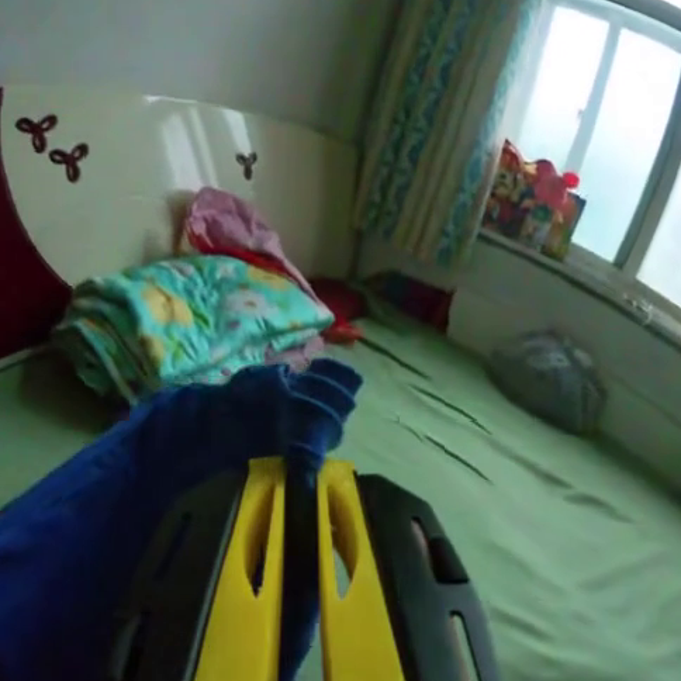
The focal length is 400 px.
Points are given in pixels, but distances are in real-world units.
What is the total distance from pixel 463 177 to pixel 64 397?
1602 mm

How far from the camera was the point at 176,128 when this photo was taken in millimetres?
1047

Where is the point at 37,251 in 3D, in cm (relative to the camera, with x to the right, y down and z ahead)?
(-70.6, -27.1, 80.2)

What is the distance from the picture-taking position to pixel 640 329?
1377mm

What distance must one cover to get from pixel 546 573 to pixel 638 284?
59.41 inches

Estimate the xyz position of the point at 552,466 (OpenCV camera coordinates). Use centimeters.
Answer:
(67.6, 35.1, 110.8)

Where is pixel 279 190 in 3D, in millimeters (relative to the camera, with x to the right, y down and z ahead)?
(-216, -569, 1473)

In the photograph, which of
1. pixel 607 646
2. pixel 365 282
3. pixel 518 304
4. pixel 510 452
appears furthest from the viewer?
pixel 365 282

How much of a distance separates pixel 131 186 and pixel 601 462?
175.9 centimetres

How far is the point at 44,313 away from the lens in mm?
851

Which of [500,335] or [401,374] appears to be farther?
[500,335]

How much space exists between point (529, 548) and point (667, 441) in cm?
111.8

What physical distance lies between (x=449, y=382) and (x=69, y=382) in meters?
1.18

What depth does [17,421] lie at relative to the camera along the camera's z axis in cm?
64.4

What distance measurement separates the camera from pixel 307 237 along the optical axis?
1.68 m

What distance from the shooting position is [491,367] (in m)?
1.58

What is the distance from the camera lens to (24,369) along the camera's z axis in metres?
0.80

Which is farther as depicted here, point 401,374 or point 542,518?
point 401,374

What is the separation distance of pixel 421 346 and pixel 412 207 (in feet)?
2.03

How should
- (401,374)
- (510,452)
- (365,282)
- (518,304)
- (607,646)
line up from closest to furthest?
1. (607,646)
2. (510,452)
3. (401,374)
4. (518,304)
5. (365,282)

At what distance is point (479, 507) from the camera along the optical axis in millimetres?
825

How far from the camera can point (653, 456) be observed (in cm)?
135.6

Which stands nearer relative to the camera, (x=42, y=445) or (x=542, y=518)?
(x=42, y=445)
